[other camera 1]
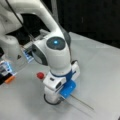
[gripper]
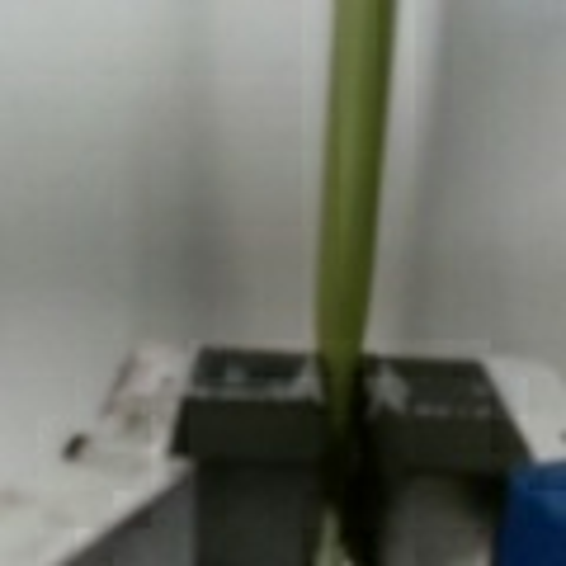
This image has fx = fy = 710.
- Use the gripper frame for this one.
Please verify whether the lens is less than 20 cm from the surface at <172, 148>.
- no
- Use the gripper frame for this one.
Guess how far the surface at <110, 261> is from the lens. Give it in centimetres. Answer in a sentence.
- The surface at <110, 261> lies at roughly 29.1 cm from the camera.
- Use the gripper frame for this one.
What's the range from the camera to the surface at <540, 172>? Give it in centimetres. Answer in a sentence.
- The camera sees the surface at <540, 172> at a depth of 28.5 cm.
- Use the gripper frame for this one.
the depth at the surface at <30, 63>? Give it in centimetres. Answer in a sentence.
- The range from the camera to the surface at <30, 63> is 27.6 cm.
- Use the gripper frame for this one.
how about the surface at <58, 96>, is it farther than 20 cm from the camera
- yes
